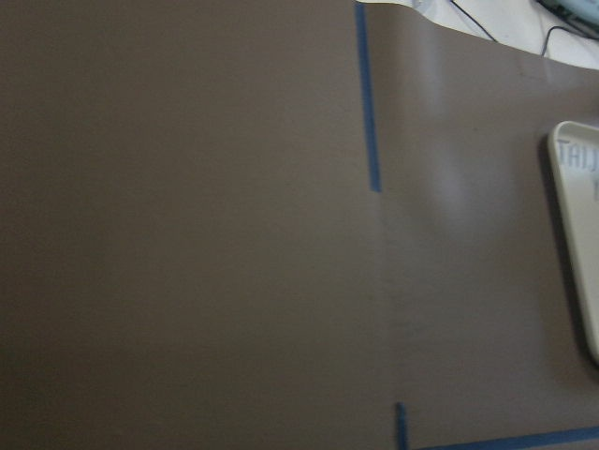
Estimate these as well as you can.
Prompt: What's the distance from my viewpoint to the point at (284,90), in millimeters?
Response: ~358 mm

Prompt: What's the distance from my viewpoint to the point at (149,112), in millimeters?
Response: ~311 mm

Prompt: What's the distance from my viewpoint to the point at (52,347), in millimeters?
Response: ~255 mm

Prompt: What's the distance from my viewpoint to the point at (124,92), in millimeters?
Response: ~308 mm

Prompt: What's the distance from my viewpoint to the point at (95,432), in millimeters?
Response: ~253 mm

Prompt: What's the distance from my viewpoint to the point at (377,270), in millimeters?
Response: ~348 mm

